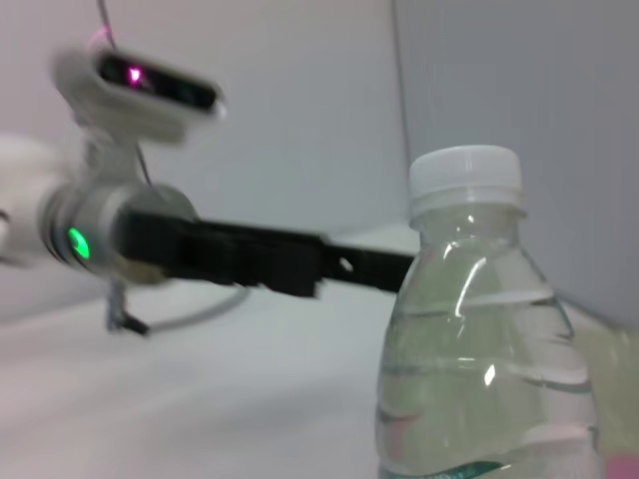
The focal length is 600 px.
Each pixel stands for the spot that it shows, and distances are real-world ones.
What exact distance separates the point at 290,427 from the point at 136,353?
219 millimetres

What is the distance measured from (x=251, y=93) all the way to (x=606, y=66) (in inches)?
16.71

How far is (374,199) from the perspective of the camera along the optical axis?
86.5 cm

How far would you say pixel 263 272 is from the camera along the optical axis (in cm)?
32.3

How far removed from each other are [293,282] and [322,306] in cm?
35.3

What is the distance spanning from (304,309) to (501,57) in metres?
0.336

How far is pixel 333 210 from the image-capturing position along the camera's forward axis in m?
0.855

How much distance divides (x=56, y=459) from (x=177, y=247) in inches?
10.52

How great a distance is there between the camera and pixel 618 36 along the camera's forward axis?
0.479 m

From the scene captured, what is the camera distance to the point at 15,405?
562mm

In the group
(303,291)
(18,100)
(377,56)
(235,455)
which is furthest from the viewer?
(377,56)

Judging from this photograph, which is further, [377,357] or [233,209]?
[233,209]

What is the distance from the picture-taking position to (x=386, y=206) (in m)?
0.874

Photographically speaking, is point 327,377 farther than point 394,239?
No

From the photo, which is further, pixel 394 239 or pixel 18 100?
pixel 394 239

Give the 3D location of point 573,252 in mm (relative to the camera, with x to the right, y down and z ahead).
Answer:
(240, 12, 591)

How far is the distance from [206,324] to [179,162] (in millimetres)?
229

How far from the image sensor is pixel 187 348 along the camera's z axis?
62.2 centimetres

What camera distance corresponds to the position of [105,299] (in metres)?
0.765

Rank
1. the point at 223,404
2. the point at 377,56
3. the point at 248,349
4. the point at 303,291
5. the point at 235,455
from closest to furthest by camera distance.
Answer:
the point at 303,291 < the point at 235,455 < the point at 223,404 < the point at 248,349 < the point at 377,56

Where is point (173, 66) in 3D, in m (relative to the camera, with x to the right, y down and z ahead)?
(-0.185, -0.211, 0.736)

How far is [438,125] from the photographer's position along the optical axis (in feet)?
2.468

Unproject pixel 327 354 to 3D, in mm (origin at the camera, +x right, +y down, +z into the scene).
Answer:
(2, 110, 582)
